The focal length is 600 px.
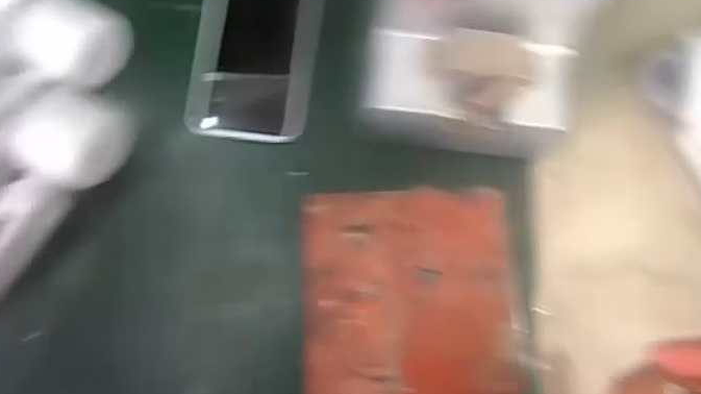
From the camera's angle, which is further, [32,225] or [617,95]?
[617,95]

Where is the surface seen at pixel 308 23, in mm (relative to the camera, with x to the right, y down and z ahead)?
(-31, -130, 448)

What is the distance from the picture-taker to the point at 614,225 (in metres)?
0.45

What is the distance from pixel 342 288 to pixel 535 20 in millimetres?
204

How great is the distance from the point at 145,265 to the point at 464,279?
0.22 m

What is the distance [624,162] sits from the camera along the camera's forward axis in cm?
44.5

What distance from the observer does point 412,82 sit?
0.36m

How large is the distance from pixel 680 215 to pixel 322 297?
0.27 meters

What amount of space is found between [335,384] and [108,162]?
0.687ft

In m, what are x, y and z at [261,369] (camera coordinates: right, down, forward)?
(-0.061, 0.119, 0.426)

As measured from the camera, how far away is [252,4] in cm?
45.0

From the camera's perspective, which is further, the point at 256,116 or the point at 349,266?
the point at 256,116

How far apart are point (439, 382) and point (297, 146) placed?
0.19 m

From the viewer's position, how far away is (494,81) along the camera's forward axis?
0.35m

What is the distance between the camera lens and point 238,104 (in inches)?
17.24

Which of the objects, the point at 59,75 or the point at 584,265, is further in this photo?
the point at 584,265

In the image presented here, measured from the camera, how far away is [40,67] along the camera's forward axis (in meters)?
0.39

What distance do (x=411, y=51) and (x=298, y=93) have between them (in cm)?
11.6

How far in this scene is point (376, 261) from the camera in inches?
15.19

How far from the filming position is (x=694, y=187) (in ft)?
1.41

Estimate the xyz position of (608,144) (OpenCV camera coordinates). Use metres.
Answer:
(0.197, -0.040, 0.447)
